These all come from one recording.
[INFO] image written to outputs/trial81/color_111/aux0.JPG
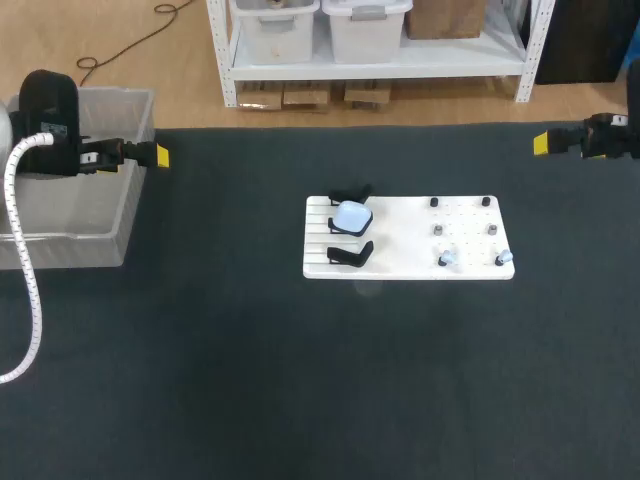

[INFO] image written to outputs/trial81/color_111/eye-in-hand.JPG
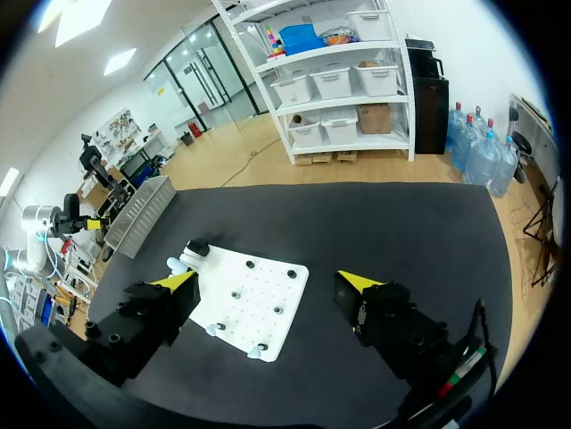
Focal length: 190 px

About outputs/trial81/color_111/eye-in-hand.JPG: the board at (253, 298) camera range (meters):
0.27
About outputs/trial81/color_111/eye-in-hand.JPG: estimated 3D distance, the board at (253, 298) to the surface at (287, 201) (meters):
0.21
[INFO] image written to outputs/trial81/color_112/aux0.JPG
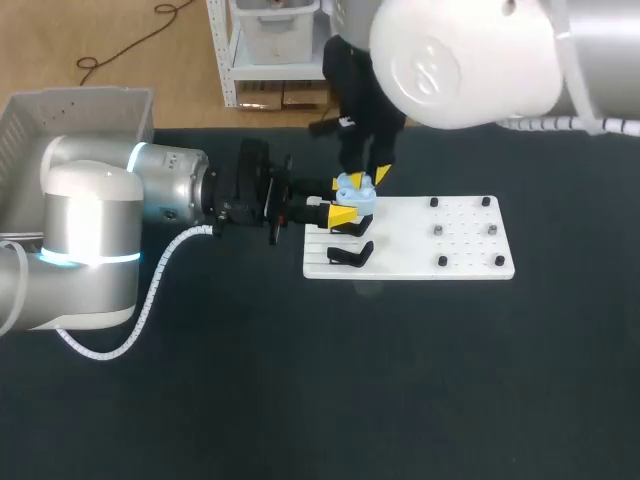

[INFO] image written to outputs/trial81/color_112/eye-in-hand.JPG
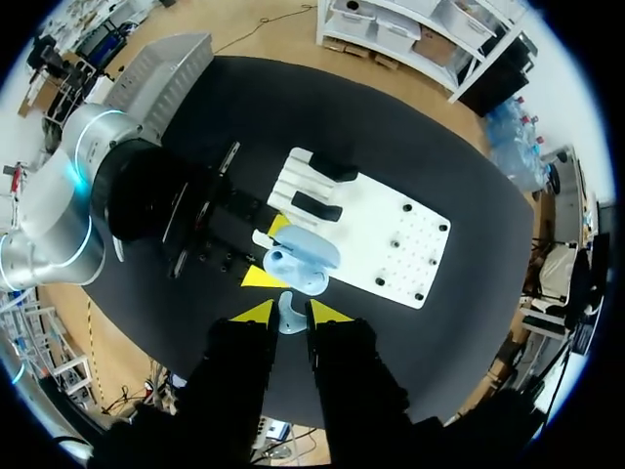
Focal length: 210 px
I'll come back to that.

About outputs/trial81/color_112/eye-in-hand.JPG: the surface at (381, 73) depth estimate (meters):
1.10
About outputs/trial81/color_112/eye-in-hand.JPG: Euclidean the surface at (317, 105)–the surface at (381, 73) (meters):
1.32
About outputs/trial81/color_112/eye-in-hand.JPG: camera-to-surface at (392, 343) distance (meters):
0.29
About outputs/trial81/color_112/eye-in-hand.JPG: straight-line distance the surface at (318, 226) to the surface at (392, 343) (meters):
0.24
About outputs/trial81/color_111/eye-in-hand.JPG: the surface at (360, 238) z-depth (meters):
0.28
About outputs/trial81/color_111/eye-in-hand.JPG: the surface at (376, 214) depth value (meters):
0.30
